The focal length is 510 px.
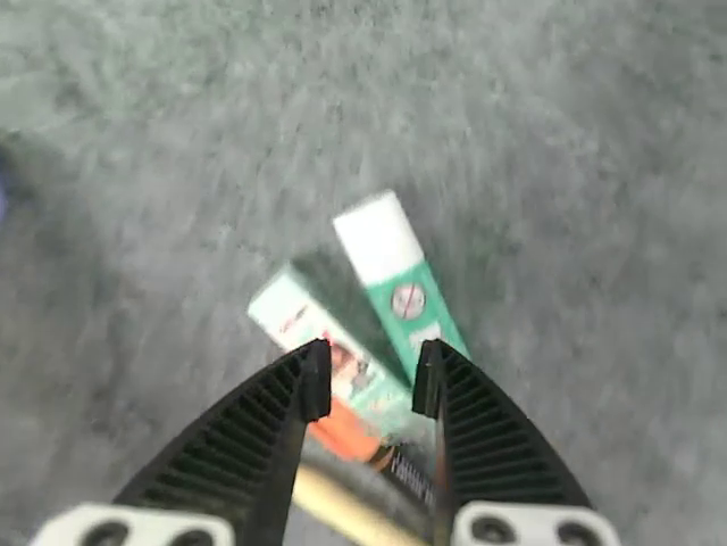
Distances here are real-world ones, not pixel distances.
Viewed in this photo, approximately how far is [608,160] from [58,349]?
0.587 feet

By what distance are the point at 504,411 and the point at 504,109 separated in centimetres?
9.6

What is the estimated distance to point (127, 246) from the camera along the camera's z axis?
0.500ft

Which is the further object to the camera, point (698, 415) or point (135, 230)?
point (698, 415)

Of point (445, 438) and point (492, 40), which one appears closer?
point (445, 438)

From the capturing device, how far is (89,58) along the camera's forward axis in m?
0.142

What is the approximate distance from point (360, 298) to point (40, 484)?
0.119 m

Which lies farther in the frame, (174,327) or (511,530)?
(174,327)

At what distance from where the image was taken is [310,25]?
0.146 meters

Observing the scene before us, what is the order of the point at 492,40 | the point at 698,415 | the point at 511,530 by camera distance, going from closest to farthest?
the point at 511,530, the point at 492,40, the point at 698,415

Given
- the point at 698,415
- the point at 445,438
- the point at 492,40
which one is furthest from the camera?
the point at 698,415

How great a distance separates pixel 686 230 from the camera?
0.548 ft

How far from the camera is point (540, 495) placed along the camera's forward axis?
78 mm

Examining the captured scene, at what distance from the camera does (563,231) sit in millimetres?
164

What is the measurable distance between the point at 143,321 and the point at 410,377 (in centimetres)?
8.3

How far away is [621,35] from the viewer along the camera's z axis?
154 millimetres

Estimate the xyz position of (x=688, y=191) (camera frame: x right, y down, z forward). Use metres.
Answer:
(0.101, -0.026, 0.165)

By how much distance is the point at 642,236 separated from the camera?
16.6cm

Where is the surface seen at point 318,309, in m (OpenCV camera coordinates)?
(-0.016, 0.010, 0.144)

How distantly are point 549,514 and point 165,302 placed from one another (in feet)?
0.410

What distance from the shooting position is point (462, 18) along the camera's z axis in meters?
0.149

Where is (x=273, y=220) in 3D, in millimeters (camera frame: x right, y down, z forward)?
(-31, -16, 155)

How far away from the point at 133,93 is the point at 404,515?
0.521 feet
